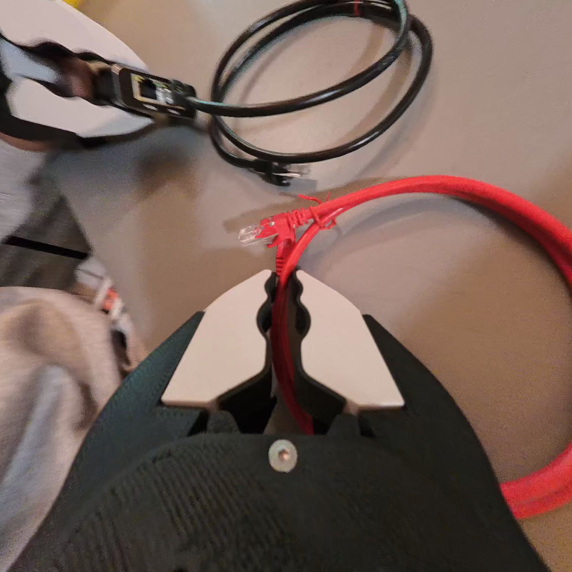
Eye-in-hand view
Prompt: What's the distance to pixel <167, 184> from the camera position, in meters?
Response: 0.212 m.

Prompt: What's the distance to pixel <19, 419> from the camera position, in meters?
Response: 0.197 m.

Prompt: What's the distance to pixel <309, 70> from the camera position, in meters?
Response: 0.178 m.

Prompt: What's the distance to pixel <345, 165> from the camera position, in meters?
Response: 0.158 m.

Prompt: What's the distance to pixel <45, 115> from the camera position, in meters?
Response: 0.181 m.

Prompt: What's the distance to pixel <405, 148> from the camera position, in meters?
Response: 0.146 m.

